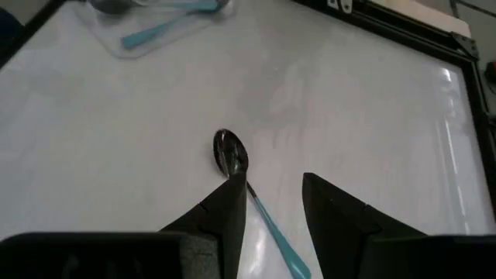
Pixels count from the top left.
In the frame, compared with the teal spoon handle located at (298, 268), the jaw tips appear higher.
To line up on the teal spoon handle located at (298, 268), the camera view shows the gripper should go down.
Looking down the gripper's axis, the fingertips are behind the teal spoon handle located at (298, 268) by 0.124m.
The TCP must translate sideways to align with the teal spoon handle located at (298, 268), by 0.046m to the right.
